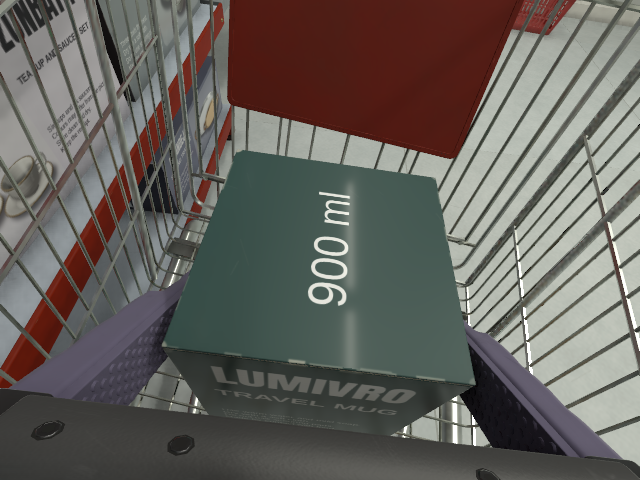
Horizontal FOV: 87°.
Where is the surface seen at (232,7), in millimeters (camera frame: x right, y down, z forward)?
(-86, -228, 333)

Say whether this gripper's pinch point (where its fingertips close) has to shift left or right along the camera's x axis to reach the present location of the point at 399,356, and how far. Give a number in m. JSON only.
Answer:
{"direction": "right", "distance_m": 0.031}

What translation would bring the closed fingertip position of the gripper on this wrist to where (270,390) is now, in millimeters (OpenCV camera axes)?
(-21, 32, -50)

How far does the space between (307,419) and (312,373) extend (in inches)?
3.36

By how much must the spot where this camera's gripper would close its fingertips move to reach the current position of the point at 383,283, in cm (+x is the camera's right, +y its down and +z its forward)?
(2.9, -1.8, -5.7)

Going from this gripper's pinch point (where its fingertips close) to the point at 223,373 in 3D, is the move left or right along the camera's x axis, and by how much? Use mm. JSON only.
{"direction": "left", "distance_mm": 39}

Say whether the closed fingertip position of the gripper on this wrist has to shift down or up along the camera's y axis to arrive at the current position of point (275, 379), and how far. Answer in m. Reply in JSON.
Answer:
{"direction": "down", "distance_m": 0.021}

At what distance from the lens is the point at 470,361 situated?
13.1 centimetres

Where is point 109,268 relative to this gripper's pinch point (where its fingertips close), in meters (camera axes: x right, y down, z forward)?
(-0.202, -0.009, 0.122)

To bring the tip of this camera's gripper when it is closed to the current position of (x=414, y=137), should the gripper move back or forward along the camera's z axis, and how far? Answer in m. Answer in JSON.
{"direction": "forward", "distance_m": 0.159}

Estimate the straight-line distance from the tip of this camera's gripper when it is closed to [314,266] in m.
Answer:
0.061

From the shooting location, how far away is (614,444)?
2.588ft

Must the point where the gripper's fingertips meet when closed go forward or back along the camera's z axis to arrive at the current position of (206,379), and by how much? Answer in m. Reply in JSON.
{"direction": "back", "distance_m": 0.056}

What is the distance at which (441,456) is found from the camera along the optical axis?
0.069 metres

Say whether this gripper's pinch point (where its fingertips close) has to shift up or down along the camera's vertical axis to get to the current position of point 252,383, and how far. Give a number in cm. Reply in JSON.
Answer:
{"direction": "down", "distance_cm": 2.6}

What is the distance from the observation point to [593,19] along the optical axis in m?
2.344

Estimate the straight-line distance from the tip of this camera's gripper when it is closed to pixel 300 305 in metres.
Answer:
0.069

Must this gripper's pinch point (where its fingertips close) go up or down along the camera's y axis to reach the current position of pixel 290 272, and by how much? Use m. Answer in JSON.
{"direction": "up", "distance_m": 0.023}

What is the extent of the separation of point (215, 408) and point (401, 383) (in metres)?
0.119

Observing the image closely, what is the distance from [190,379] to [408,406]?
10.0cm
